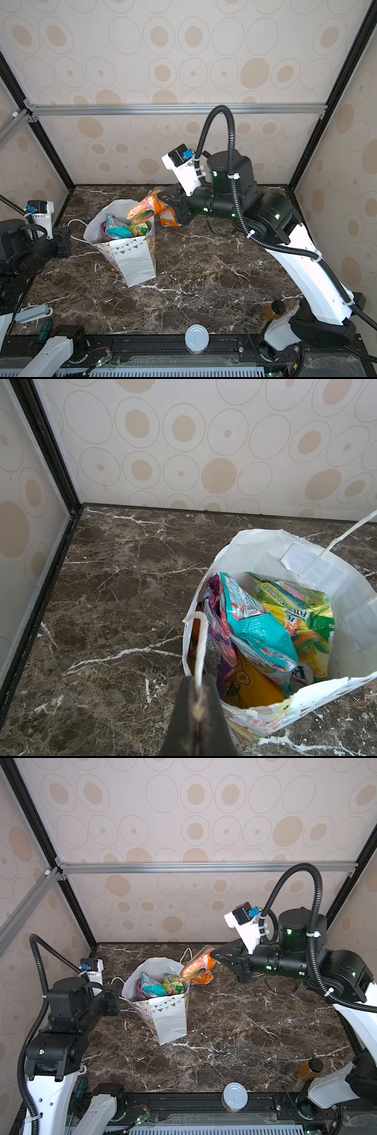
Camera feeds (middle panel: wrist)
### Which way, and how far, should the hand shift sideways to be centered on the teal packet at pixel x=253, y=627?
6.6 centimetres to the right

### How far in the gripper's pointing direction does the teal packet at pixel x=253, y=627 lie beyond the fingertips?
12.2 centimetres

